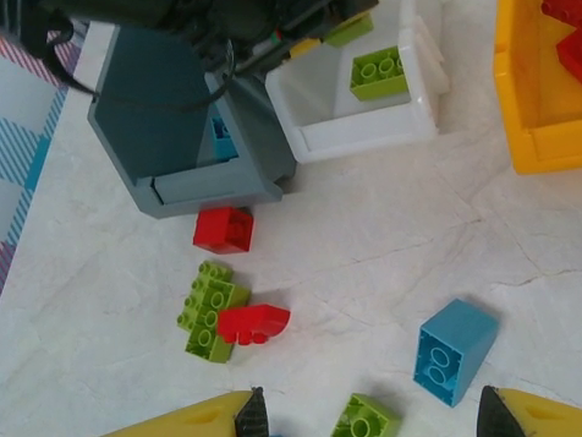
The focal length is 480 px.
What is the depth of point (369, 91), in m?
0.39
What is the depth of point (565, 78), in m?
0.33
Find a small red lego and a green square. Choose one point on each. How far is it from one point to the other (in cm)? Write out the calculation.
Small red lego: pixel (224, 230), depth ≈ 40.5 cm
Green square: pixel (204, 344), depth ≈ 38.9 cm
Offset in the image plane ≈ 9.3 cm
Depth offset = 40.5 - 38.9 = 1.6 cm
Total distance = sqrt(offset in the image plane^2 + depth offset^2) = sqrt(9.3^2 + 1.6^2) = 9.4 cm
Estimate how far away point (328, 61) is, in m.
0.42
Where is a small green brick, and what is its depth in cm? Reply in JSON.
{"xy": [367, 426], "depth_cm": 30.9}
